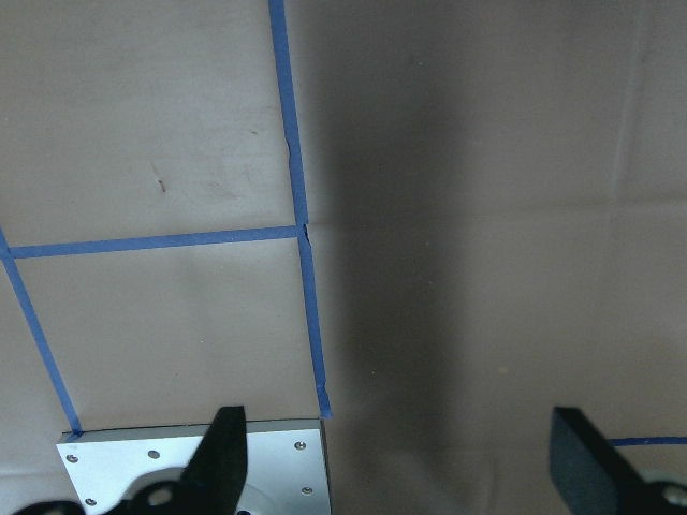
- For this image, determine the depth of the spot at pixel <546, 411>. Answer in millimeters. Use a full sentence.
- From the lens, the spot at pixel <546, 411> is about 475 millimetres away.
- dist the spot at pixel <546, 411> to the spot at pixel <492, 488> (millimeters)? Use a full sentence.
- The vector from the spot at pixel <546, 411> to the spot at pixel <492, 488> has a length of 111 millimetres.
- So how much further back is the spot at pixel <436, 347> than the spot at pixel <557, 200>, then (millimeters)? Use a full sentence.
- How much farther the spot at pixel <436, 347> is than the spot at pixel <557, 200> from the camera: 59 millimetres.
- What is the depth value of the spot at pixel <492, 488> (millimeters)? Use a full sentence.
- From where the picture was taken, the spot at pixel <492, 488> is about 519 millimetres away.
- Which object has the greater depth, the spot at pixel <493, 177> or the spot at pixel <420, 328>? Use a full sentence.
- Given the spot at pixel <493, 177> and the spot at pixel <420, 328>, the farther one from the lens is the spot at pixel <420, 328>.
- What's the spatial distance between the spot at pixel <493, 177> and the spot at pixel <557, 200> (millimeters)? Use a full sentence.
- distance from the spot at pixel <493, 177> to the spot at pixel <557, 200> is roughly 55 millimetres
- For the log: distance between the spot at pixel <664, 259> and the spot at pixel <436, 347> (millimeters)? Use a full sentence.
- The distance of the spot at pixel <664, 259> from the spot at pixel <436, 347> is about 200 millimetres.
